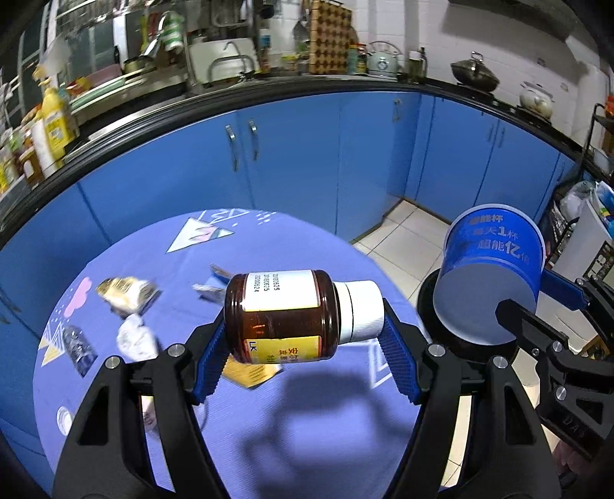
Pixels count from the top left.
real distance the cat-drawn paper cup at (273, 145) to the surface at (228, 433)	Cat-drawn paper cup not found
the surface at (347, 358) camera depth	21.4 cm
camera range to the brown bottle at (284, 315)	8.8 cm
lens-to-surface at (388, 133) distance	91.8 cm
